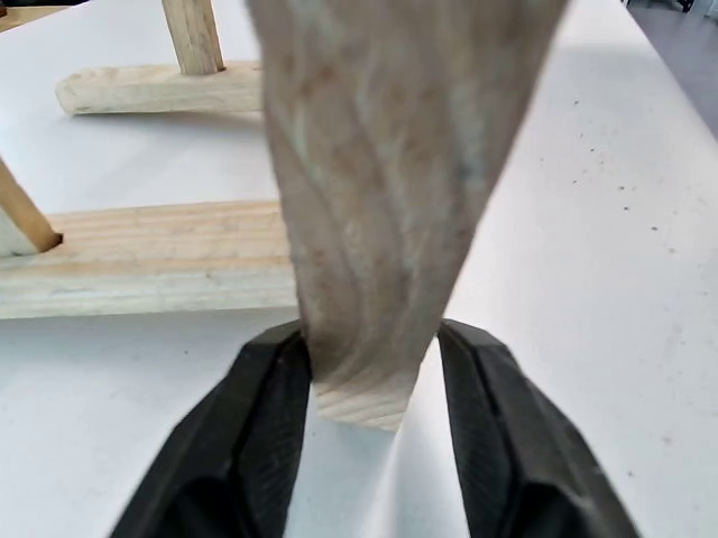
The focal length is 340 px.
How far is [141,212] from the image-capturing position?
0.130m

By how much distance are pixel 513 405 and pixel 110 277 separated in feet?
0.396

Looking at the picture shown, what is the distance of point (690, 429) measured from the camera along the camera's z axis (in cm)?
10.3

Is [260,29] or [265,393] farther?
[265,393]

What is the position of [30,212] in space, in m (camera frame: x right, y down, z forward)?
(-0.113, -0.028, 0.112)

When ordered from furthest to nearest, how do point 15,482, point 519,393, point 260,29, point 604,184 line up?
point 604,184
point 15,482
point 519,393
point 260,29

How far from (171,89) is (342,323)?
0.754 ft

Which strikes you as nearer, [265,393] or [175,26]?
[265,393]

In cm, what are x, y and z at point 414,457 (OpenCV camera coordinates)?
(1.4, 4.8, 10.1)

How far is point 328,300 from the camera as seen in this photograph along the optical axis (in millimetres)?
68

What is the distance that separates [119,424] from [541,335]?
144 mm

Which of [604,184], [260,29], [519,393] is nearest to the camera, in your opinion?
[260,29]

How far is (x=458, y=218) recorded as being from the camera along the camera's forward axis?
0.052 meters

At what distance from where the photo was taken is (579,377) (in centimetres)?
11.4

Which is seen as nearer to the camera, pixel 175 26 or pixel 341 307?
pixel 341 307

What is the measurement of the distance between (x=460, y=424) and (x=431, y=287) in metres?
0.035

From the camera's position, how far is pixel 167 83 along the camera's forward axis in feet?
0.699

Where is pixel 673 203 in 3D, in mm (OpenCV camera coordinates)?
(157, -47, 173)

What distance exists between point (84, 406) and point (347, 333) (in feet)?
0.313

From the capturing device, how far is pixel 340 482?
9.6 centimetres

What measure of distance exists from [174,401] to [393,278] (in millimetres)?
89

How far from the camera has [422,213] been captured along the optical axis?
5.2cm

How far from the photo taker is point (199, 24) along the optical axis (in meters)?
0.200
